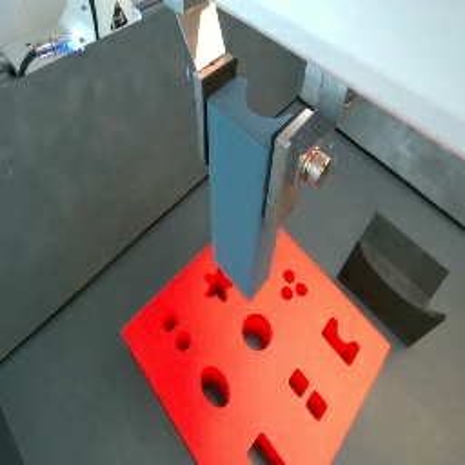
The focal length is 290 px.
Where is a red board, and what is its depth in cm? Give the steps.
Position in the image: (293, 396)
Edge pixels: (182, 436), (336, 291)
Span in pixels = √((336 - 182)² + (436 - 291)²) = 212 px
Physical span ≈ 22.7 cm
Depth = focal length × physical span / span in pixels = 290 × 22.7 / 212 = 31.1 cm
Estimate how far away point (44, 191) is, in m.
0.356
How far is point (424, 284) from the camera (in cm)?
42.7
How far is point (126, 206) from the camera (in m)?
0.421
